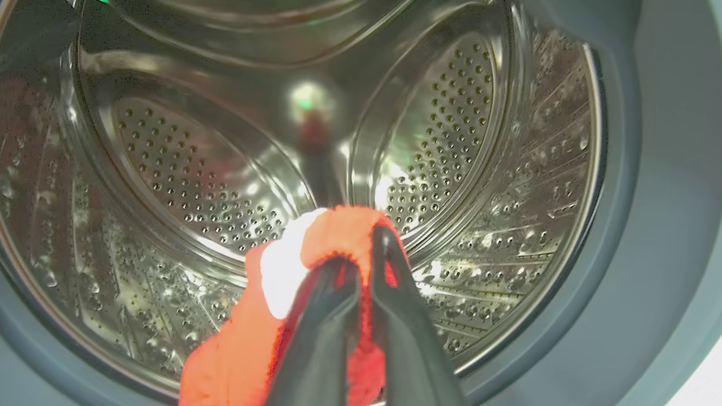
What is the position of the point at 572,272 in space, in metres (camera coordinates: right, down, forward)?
(0.113, 0.038, 0.201)

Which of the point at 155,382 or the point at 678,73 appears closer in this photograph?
the point at 678,73

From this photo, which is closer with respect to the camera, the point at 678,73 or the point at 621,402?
the point at 678,73

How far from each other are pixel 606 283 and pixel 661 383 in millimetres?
46

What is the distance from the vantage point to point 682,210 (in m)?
0.136

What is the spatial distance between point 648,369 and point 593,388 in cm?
3.0

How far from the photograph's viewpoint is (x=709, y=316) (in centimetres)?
14.2

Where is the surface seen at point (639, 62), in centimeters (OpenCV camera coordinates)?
(9.8, -5.0, 13.1)

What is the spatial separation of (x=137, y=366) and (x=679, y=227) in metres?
0.294

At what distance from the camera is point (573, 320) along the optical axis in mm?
195

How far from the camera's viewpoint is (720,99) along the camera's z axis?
10.9cm

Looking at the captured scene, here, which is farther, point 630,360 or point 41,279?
point 41,279

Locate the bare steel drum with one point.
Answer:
(216, 161)

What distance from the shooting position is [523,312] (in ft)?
0.757

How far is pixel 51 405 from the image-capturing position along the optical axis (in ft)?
0.592

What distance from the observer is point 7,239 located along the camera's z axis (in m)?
0.198

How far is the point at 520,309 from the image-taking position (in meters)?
0.237

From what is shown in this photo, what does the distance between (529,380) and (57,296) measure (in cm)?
27.6
